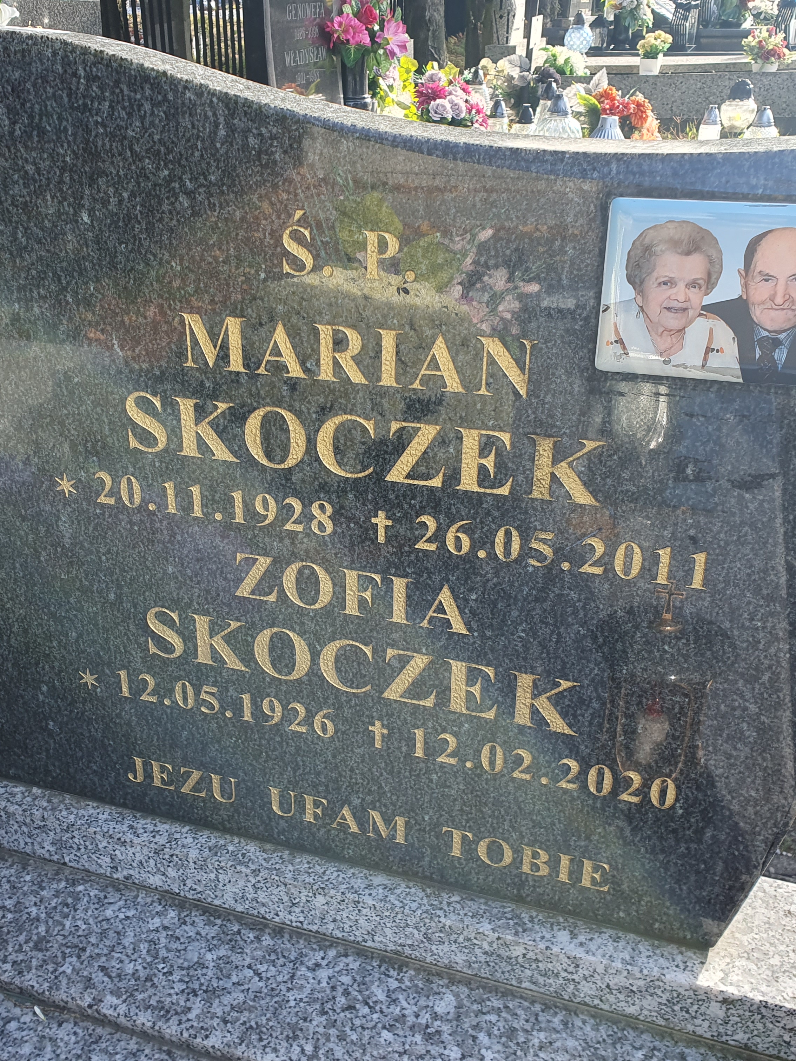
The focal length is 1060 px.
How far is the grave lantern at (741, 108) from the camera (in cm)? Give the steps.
Opposite edges: (735, 82), (741, 133)
Actual size: about 20.2 cm
Size in pixels = sqrt((741 - 735)^2 + (133 - 82)^2) = 51 px
Depth = focal length * actual size / size in pixels = 1060 * 20.2 / 51 = 419.8 cm
